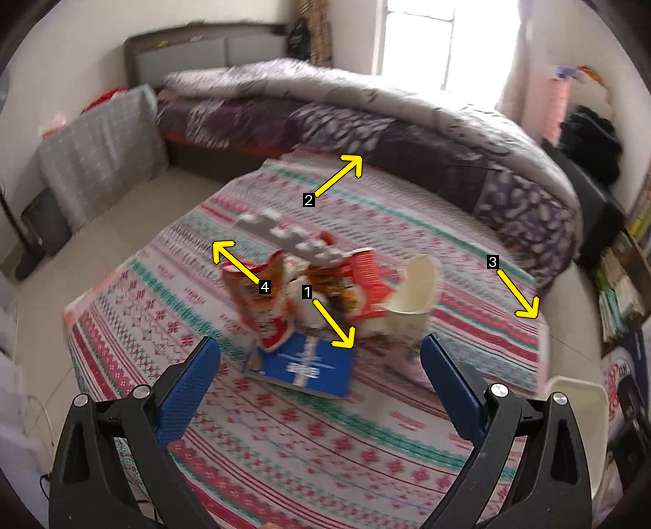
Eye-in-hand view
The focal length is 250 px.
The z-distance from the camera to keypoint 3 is 0.279 meters.
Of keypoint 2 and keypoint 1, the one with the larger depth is keypoint 2.
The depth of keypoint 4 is 0.350 meters.
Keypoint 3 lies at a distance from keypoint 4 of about 0.506 meters.
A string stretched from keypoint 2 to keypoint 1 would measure 0.453 meters.
